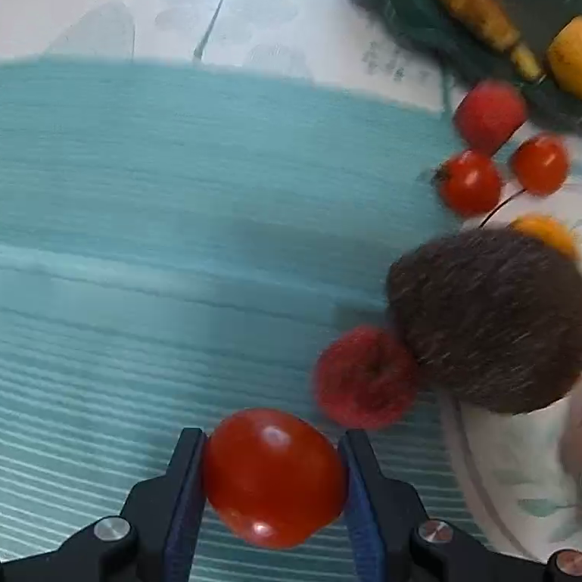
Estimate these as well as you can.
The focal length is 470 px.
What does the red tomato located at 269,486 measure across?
My estimate is 0.031 m.

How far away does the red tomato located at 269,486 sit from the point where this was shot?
Around 0.098 m.

